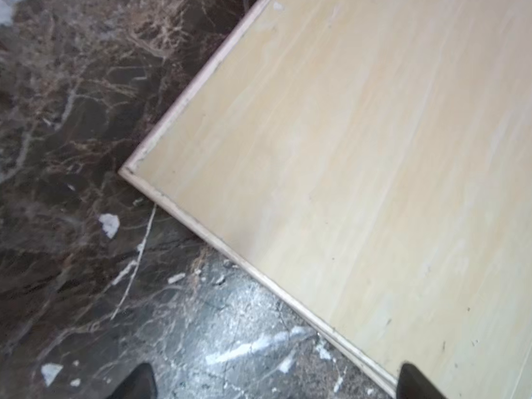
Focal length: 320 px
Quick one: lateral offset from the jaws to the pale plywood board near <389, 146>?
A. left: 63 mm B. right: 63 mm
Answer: B. right: 63 mm
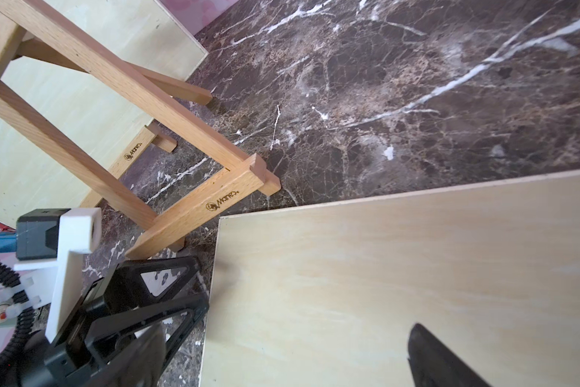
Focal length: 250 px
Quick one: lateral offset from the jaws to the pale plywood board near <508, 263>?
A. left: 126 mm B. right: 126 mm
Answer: B. right: 126 mm
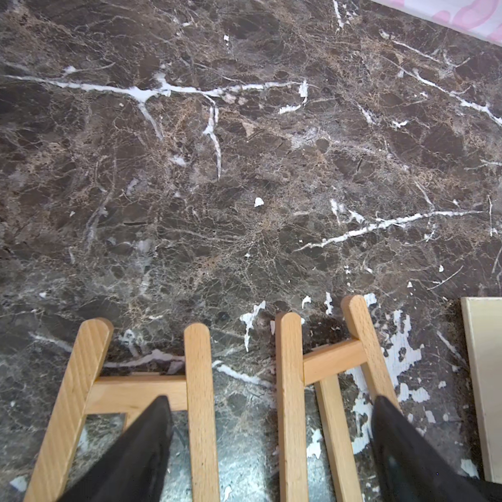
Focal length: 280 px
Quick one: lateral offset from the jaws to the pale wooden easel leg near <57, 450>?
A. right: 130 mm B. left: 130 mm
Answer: B. left: 130 mm
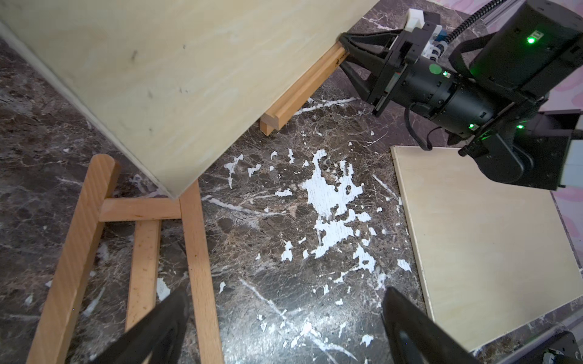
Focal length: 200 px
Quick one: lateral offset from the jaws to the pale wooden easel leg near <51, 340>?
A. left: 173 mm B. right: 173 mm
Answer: A. left: 173 mm
